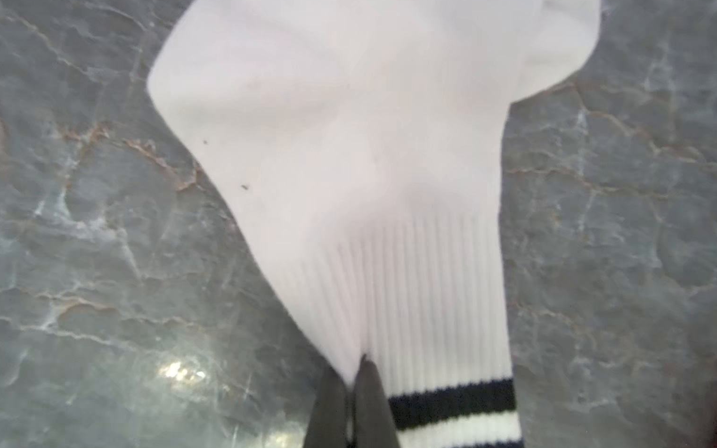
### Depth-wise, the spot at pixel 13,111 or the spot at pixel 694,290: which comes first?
That would be the spot at pixel 13,111.

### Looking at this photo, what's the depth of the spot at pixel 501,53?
It's 9.2cm away.

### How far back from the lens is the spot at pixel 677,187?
Looks like 10.5cm.

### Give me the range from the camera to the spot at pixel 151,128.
That's 8.9cm.

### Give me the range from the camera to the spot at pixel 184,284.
Somewhere near 9.4cm.

